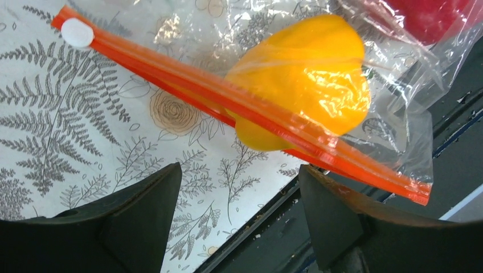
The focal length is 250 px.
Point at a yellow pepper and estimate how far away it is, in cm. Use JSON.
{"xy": [299, 70], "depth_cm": 12.7}
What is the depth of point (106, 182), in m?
0.206
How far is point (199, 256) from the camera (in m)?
0.233
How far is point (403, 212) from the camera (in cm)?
8.4
